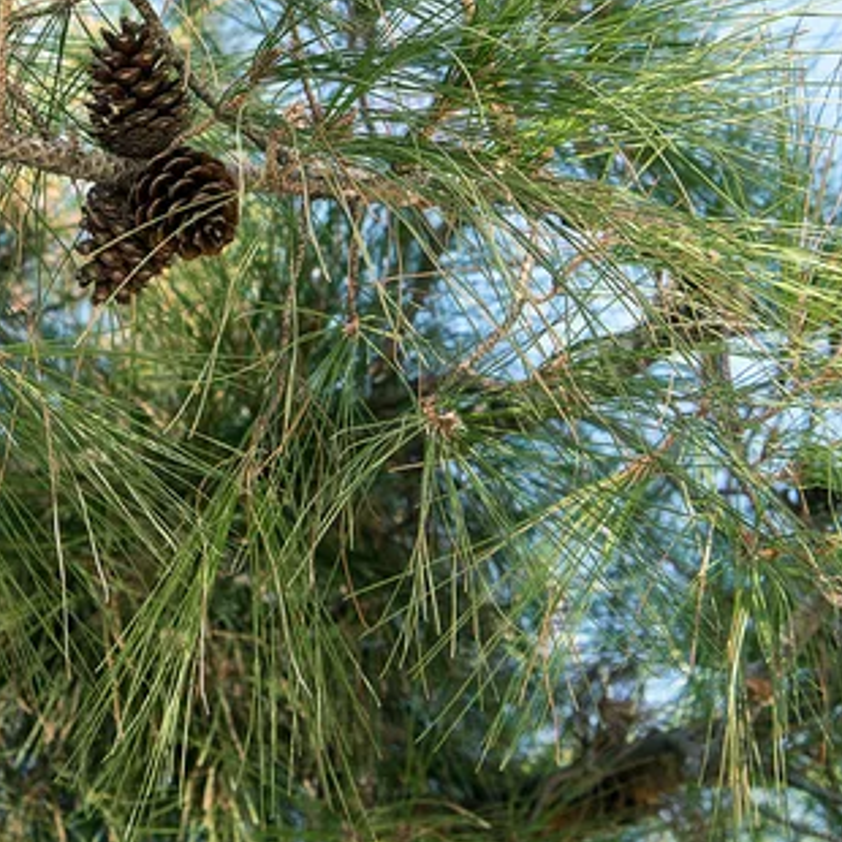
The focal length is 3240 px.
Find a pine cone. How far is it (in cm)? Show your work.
Location: (137, 90)
Edge pixels: (129, 20), (142, 156)
Size in pixels = sqrt((142 - 129)^2 + (156 - 20)^2) = 137 px
True size ≈ 7.0 cm
Distance from the camera = focal length * true size / size in pixels = 3240 * 7.0 / 137 = 165.5 cm
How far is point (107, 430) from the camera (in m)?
1.667
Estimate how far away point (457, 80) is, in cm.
169.4
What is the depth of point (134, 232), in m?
1.654
